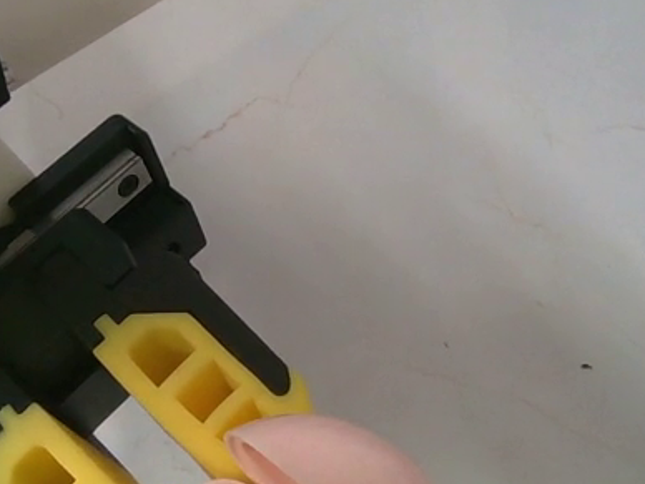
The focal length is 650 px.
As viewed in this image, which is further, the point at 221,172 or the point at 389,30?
the point at 389,30

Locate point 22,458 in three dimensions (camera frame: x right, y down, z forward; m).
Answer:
(-0.055, 0.040, 0.111)

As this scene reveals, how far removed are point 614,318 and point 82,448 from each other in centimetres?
22.9

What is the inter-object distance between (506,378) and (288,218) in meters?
0.146

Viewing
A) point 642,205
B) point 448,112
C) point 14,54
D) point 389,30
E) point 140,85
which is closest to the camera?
point 642,205

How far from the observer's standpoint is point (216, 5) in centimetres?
52.4

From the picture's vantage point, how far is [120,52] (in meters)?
0.529

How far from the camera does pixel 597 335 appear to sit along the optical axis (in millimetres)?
275

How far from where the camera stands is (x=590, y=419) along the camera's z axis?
0.255m

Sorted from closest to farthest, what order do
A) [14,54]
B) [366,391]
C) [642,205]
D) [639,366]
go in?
1. [639,366]
2. [366,391]
3. [642,205]
4. [14,54]

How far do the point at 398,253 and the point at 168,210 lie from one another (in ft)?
0.598

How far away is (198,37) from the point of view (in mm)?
504

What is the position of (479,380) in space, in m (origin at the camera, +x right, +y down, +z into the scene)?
(0.064, 0.057, 0.276)

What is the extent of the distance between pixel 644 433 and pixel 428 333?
0.090 metres

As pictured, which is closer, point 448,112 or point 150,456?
point 150,456

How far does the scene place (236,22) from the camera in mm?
500

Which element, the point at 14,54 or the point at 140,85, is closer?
the point at 140,85

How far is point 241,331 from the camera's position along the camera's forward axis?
0.415 ft

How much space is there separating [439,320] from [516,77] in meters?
0.156

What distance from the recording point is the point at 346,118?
1.304ft

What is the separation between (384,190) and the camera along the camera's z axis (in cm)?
35.4

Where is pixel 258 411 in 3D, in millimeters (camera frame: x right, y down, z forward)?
(-12, 33, 123)

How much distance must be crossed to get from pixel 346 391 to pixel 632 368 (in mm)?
112
